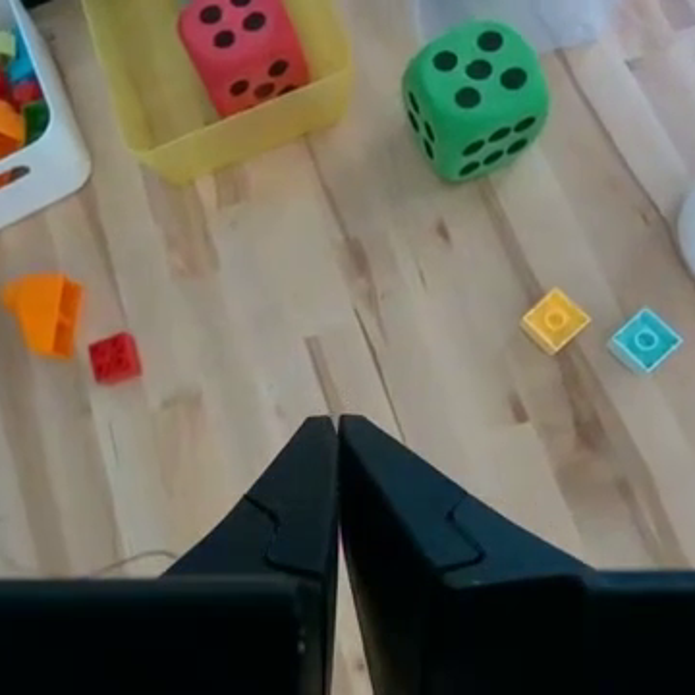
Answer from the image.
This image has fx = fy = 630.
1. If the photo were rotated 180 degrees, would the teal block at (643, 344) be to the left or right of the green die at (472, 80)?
left
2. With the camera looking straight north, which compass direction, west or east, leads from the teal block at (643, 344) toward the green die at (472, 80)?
west
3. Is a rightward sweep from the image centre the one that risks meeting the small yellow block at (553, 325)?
yes
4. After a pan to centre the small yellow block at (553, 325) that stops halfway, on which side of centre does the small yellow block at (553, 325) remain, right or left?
right
